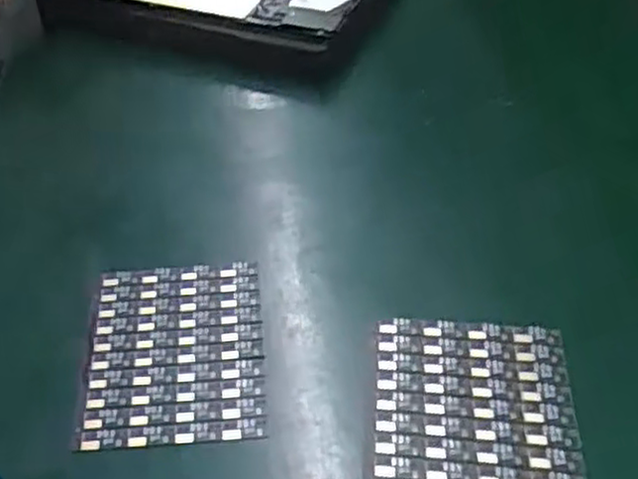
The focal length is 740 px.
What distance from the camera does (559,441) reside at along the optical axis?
30.3 centimetres

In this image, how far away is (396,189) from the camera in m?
0.420

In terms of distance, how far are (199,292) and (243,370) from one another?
0.051m

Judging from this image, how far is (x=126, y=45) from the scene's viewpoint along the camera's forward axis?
0.527 meters

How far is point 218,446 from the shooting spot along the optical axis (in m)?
0.304

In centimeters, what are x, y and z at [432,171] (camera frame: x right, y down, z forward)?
(6.3, -3.9, 42.6)

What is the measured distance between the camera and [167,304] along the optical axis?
1.165 feet

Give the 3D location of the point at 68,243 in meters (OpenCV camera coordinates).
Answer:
(-0.138, 0.002, 0.399)

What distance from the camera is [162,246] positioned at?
0.385m

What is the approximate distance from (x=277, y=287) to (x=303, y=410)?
2.66 inches

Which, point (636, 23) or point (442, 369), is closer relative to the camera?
point (442, 369)

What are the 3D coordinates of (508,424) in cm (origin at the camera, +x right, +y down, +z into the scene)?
(7.6, 7.5, 30.8)

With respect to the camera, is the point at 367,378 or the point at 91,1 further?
the point at 91,1

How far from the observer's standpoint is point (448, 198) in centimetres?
41.5

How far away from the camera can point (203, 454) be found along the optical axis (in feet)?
0.991

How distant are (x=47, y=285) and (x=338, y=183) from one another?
16.9 cm

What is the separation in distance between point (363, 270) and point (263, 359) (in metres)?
0.078

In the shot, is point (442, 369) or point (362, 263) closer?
point (442, 369)

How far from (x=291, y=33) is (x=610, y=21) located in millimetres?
434

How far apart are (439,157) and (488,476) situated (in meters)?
0.193

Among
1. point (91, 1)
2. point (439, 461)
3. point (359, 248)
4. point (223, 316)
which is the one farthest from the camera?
point (91, 1)

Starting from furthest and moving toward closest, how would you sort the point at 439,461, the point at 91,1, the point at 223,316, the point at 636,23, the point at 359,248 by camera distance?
the point at 636,23, the point at 91,1, the point at 359,248, the point at 223,316, the point at 439,461

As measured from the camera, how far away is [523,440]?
304mm
